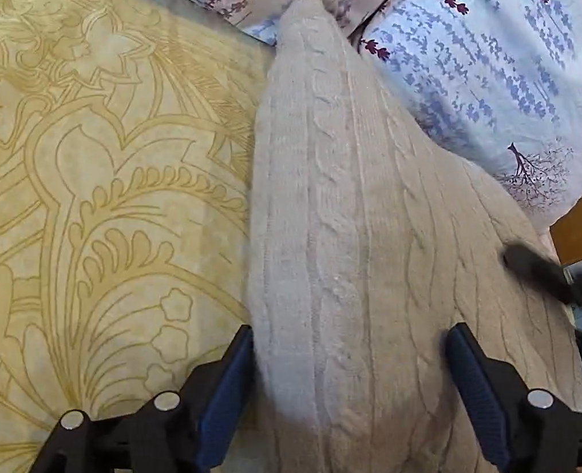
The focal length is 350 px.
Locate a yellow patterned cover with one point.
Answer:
(43, 169)

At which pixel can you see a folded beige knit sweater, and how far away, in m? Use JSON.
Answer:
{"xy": [358, 272], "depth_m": 0.107}

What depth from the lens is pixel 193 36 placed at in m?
0.16

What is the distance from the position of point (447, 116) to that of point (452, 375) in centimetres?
20.3

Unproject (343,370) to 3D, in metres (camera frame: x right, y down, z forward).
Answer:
(0.014, 0.038, 0.094)

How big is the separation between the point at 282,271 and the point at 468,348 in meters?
0.06

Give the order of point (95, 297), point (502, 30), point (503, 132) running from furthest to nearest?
1. point (503, 132)
2. point (502, 30)
3. point (95, 297)

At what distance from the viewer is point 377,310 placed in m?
0.10

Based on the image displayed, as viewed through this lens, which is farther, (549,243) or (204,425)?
(549,243)

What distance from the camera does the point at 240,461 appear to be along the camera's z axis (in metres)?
0.10

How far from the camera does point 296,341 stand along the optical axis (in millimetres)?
101

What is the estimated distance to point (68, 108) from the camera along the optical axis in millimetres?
109

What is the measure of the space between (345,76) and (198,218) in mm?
90

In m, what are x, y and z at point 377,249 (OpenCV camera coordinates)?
(0.028, 0.004, 0.112)

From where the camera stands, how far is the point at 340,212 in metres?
0.12

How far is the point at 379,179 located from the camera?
12.5cm

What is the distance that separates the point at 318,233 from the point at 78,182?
86 millimetres

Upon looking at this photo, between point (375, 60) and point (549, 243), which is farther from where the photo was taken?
point (549, 243)

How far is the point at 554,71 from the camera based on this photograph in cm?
20.6
